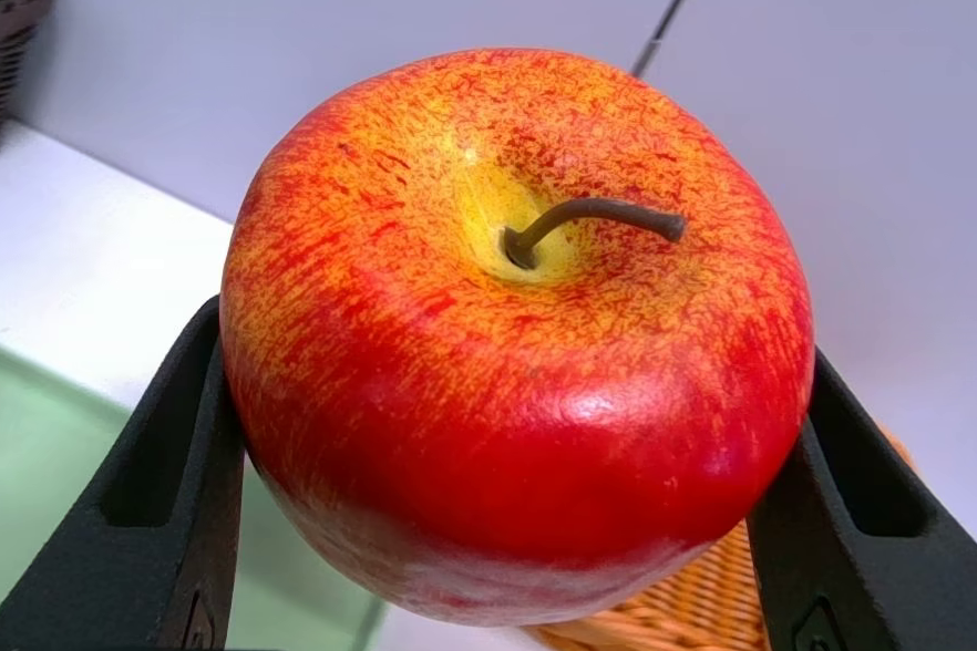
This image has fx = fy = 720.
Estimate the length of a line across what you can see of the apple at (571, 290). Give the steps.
True size ≈ 6.9 cm
Endpoints: (267, 481), (752, 178)
Size in the image = √((752 - 267)² + (481 - 178)²) = 572 px
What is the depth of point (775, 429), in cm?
7.6
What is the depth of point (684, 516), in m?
0.071
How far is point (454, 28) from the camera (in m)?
0.344
